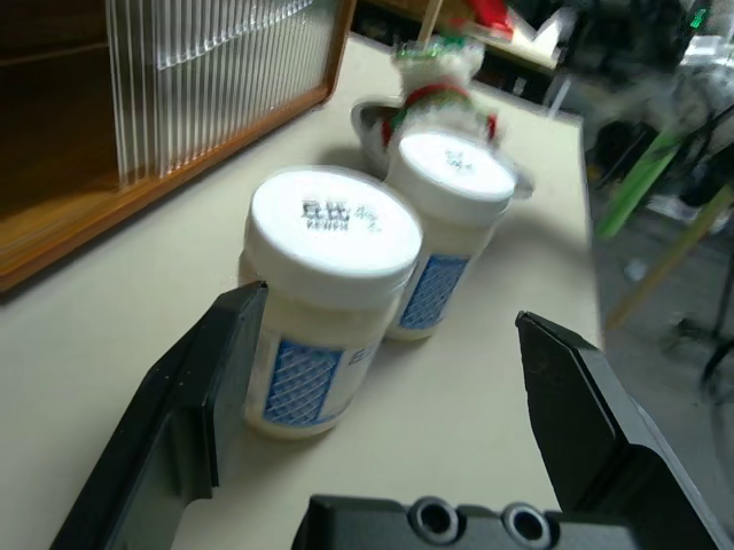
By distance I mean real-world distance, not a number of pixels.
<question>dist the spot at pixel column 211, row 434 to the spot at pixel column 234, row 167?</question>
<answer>0.283 m</answer>
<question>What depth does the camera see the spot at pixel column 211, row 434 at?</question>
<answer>0.069 m</answer>
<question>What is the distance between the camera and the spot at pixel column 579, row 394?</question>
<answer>0.082 m</answer>
